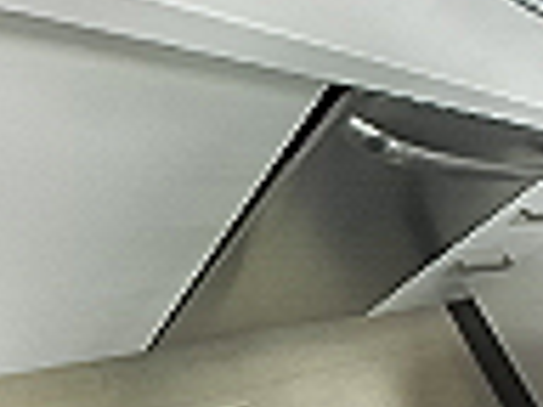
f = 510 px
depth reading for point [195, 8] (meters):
0.42
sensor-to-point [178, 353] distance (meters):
1.20
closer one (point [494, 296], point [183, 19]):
point [183, 19]
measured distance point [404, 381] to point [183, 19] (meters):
1.32
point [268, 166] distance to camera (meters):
0.68
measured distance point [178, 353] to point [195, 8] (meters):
0.94
